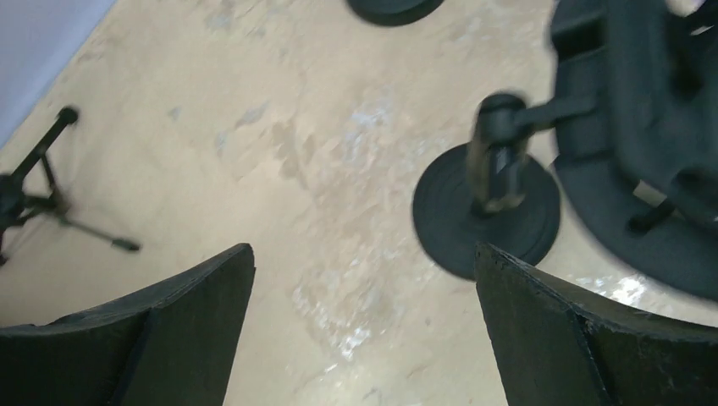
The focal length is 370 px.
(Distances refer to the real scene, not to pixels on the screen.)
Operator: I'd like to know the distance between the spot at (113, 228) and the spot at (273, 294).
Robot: ~200 millimetres
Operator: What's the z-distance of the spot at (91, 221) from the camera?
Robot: ~389 millimetres
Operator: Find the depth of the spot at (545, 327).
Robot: ~89 millimetres
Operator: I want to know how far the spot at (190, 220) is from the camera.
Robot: ~357 millimetres
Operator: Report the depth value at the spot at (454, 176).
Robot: ~284 millimetres
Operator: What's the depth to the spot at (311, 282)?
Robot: ~315 millimetres
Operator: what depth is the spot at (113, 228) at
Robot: ~380 millimetres
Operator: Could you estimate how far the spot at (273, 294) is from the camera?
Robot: ~322 millimetres
